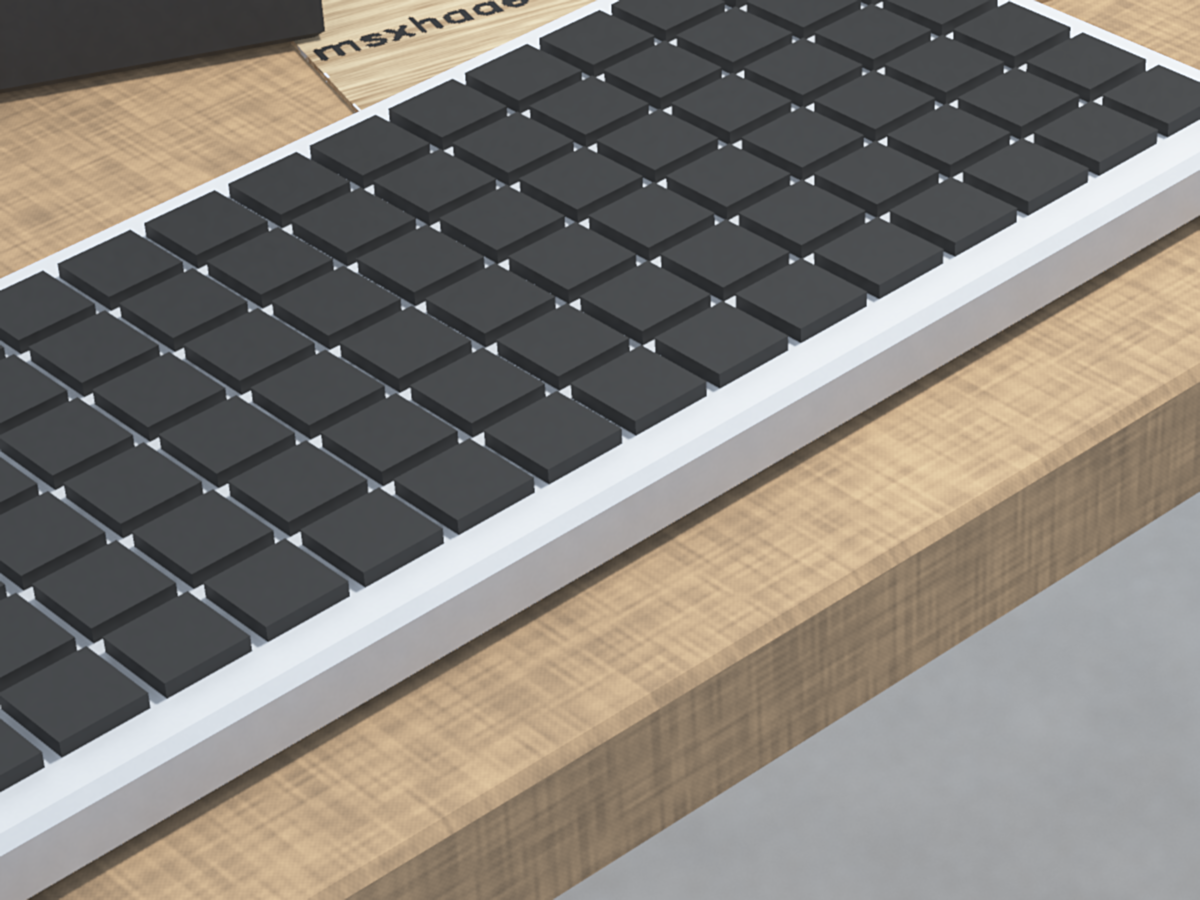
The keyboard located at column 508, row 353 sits 58.0 cm from the camera.
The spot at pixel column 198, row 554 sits 53.5 cm from the camera.
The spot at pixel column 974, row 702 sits 156.4 cm from the camera.
